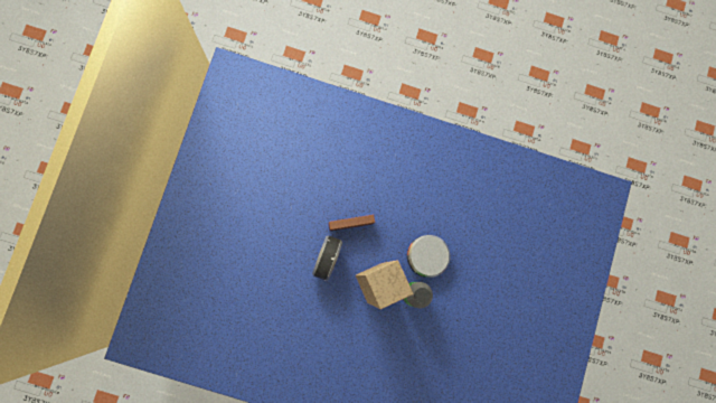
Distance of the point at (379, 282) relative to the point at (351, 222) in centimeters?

22.4 cm

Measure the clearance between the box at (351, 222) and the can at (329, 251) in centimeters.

1.1 cm

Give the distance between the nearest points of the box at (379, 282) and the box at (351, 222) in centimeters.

8.2 cm

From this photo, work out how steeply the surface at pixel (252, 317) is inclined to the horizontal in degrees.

0 degrees

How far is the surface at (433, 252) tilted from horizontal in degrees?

0 degrees

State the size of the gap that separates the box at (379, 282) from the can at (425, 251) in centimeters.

4.9 cm

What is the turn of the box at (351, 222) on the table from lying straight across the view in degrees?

10 degrees

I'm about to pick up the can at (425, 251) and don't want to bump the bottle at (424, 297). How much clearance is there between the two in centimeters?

1.4 cm

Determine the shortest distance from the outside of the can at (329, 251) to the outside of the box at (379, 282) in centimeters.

4.9 cm

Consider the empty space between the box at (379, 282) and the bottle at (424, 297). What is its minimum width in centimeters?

1.6 cm

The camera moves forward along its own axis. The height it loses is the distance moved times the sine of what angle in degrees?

82 degrees

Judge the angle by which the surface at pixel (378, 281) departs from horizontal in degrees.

0 degrees

